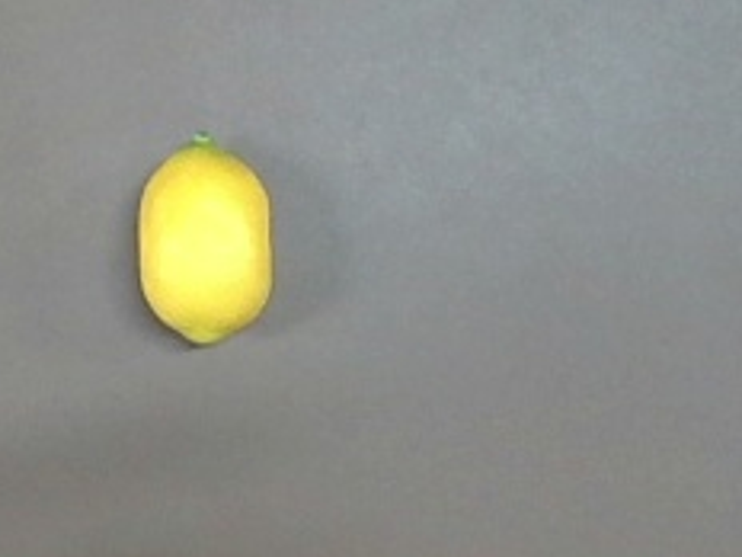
[request] Is the lemon narrower than a width of 4 centimetres? Return a boolean.
[reply] False
[request] To place the lemon at the horizontal centre of the image, should we move it left or right?
[reply] right
